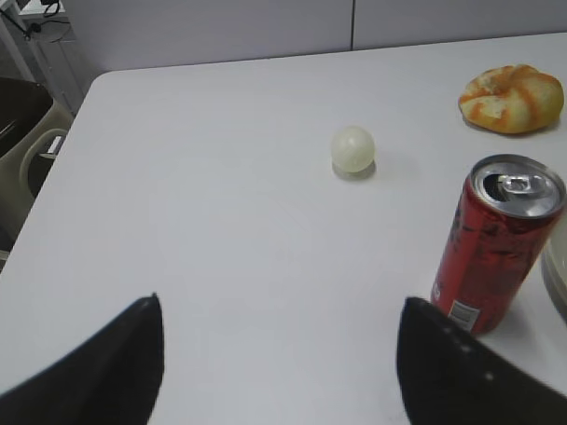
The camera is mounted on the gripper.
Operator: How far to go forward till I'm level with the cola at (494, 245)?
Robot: around 16.0 cm
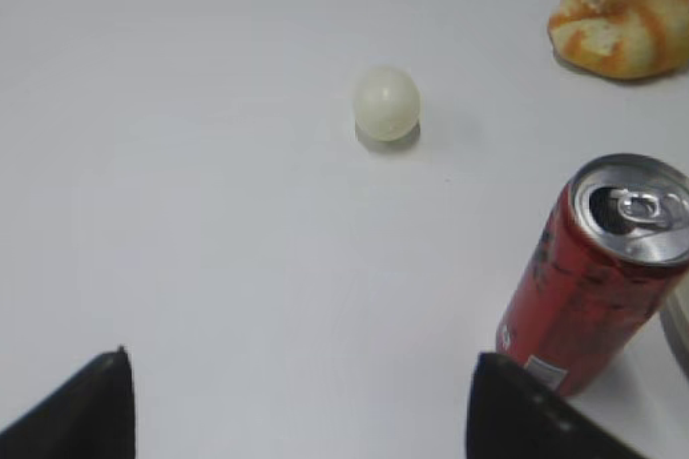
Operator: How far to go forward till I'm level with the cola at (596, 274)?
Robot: around 13.9 cm
